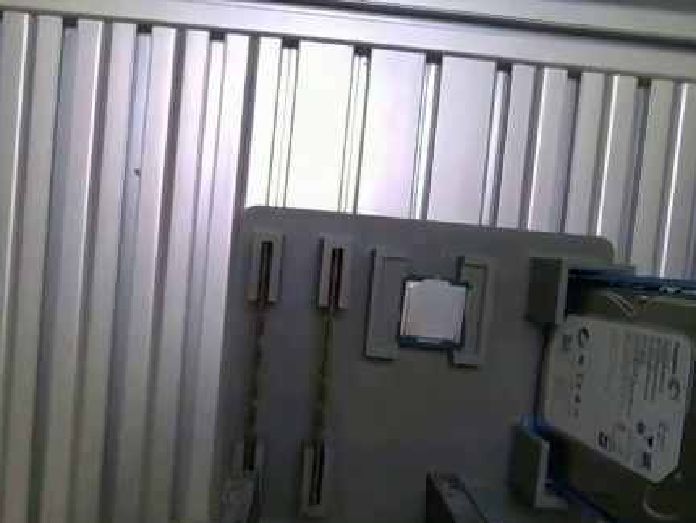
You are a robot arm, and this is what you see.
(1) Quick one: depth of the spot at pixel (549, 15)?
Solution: About 0.362 m from the camera.
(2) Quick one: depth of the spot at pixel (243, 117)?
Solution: 0.347 m, roughly.
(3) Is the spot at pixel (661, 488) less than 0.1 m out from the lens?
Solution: No
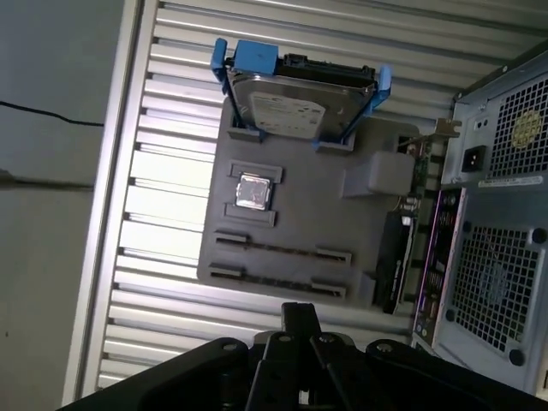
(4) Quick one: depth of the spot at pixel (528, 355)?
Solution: About 0.213 m from the camera.
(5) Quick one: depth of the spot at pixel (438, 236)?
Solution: 0.350 m, roughly.
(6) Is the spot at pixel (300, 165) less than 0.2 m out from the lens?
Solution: No
